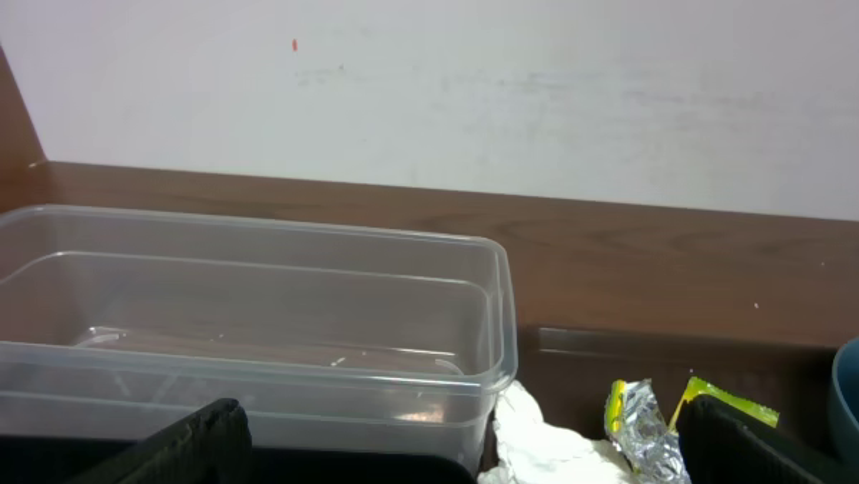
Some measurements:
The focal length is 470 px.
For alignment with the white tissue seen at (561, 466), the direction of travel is right.
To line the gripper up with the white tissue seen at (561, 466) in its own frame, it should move 5.6 cm to the right and 14.4 cm down.
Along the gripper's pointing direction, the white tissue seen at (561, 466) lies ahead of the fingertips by 11.0 cm.
